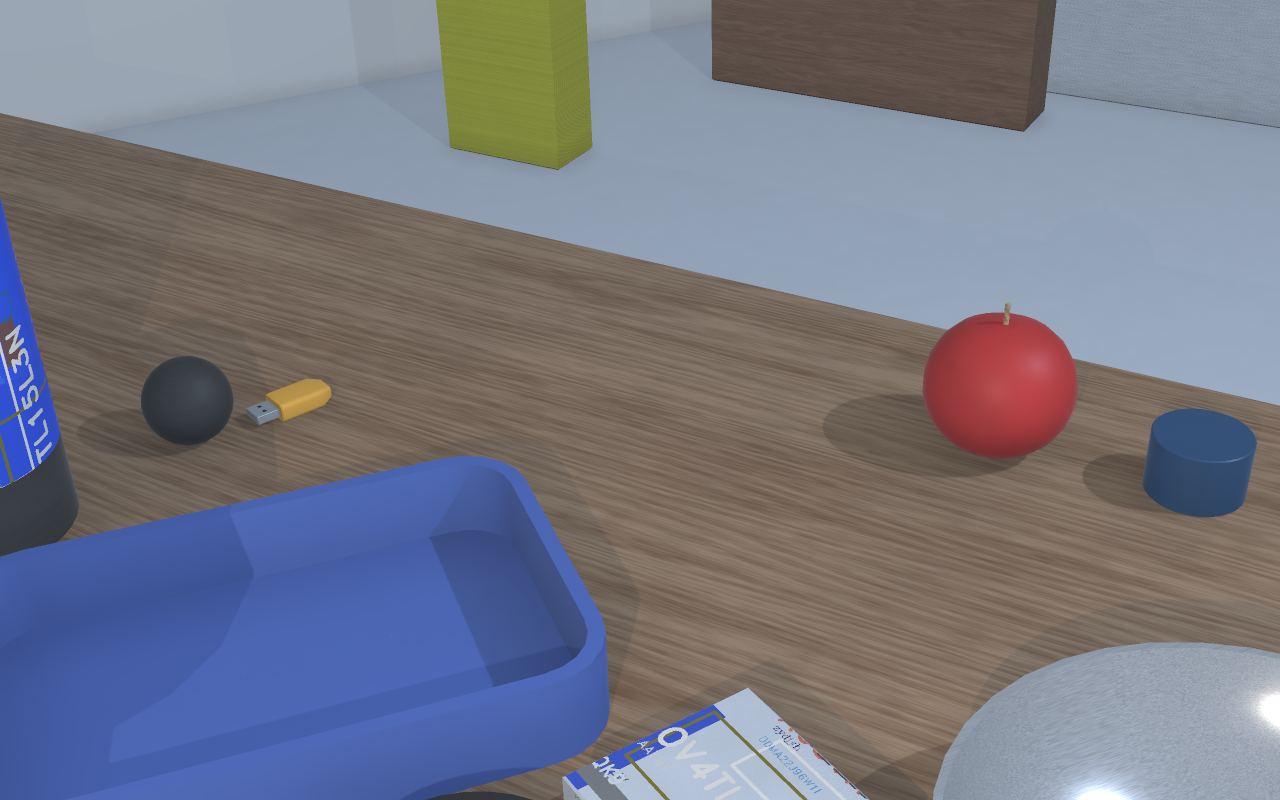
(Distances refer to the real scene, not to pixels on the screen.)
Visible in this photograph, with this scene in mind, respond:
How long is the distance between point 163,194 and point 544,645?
53.8cm

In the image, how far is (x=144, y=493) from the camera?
72.3 centimetres

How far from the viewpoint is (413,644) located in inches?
24.44

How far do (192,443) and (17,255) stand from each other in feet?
0.92

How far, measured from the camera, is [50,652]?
2.043 feet

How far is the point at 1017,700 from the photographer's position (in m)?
0.52

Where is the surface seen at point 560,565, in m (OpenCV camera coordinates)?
(-0.031, 0.064, 0.605)

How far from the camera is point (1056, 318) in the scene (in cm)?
255.8

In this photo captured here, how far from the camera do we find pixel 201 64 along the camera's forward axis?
11.259 ft

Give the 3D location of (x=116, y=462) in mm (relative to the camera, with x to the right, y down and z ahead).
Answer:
(-250, 30, 746)

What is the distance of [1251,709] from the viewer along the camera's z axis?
536mm

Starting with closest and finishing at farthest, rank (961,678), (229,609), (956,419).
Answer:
(961,678) → (229,609) → (956,419)

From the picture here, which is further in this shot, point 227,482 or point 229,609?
point 227,482

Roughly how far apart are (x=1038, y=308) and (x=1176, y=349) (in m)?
0.24

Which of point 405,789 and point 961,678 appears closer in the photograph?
point 405,789

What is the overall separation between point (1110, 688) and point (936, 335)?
32.1cm

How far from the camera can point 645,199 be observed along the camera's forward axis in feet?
9.88
